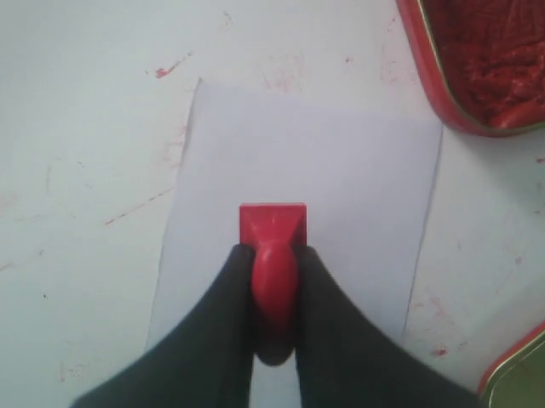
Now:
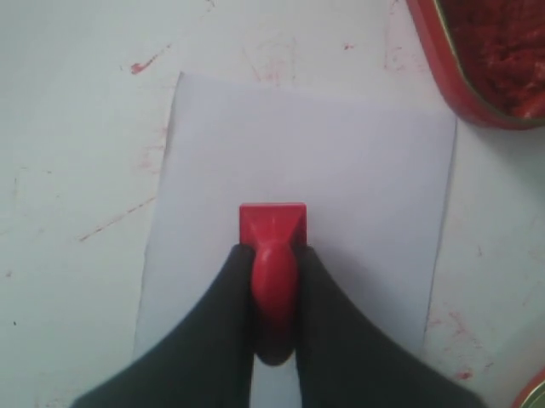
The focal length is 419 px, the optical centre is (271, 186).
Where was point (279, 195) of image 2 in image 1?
[284, 190]
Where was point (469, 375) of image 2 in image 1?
[445, 352]
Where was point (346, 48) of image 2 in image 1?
[347, 60]
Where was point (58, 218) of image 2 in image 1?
[87, 203]
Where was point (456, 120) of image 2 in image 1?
[442, 127]
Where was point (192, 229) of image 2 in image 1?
[206, 217]
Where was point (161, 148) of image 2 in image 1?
[180, 144]
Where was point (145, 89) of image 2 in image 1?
[167, 92]
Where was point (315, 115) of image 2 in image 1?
[318, 119]
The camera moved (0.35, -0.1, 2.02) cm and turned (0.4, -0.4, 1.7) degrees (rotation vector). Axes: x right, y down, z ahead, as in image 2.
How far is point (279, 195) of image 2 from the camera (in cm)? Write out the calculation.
In image 1: (284, 190)
Lens distortion: small
Without the rotation = (284, 190) rotated by (-0.4, 0.4, -1.7) degrees = (287, 192)
Parallax in x = 287 - 279 = 8 px, too small to triangulate
Depth ≈ 15.7 cm
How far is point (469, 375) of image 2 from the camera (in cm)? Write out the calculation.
In image 1: (445, 352)
Lens distortion: small
Without the rotation = (445, 352) rotated by (-0.4, 0.4, -1.7) degrees = (454, 351)
Parallax in y = 351 - 375 = -24 px
Pixels from centre = 351 - 186 = 165 px
Depth = (focal length × move down - pixels from centre × move ahead) / parallax = (419 × (-0.1) - 165 × 2.02) / (-24) = (-41.9 - 333.3) / (-24) = -375.2 / (-24) = 15.6 cm
